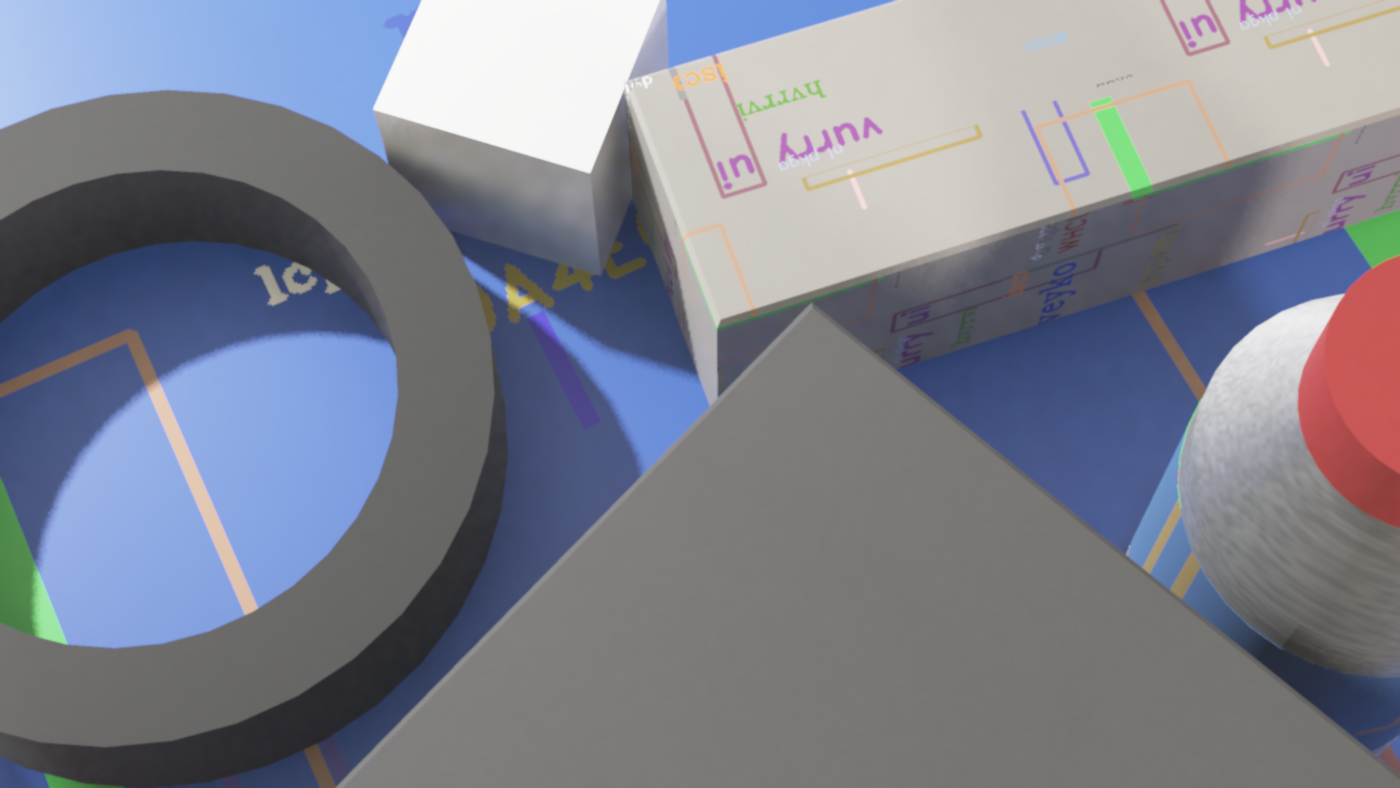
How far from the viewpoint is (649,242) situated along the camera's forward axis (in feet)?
1.220

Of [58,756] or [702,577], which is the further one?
[58,756]

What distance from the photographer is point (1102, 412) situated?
0.361 metres

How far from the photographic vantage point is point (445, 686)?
25.4 cm

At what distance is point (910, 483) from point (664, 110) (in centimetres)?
9.7

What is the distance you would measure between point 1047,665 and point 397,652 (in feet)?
0.376

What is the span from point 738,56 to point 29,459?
127mm

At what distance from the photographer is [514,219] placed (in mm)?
363

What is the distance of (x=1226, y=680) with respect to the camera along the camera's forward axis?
0.254m

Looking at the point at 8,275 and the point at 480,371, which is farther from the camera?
the point at 8,275

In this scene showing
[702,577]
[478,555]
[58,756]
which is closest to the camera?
[702,577]

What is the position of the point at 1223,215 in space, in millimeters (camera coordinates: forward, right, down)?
(351, 80, -27)

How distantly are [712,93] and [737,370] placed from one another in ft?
0.135

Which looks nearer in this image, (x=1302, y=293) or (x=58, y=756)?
(x=58, y=756)

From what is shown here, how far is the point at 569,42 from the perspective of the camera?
13.71 inches

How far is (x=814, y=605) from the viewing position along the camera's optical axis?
25.8 centimetres

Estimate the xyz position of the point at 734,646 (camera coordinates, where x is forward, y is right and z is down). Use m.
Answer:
(0.256, 0.004, 0.028)

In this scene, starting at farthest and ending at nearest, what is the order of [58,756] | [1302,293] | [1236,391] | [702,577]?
1. [1302,293]
2. [58,756]
3. [1236,391]
4. [702,577]

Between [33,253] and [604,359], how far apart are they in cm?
9.1

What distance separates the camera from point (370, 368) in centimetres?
36.5

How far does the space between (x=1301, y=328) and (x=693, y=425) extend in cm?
7.6

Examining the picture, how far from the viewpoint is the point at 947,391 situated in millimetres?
363

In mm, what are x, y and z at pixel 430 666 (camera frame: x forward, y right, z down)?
(346, -40, 41)
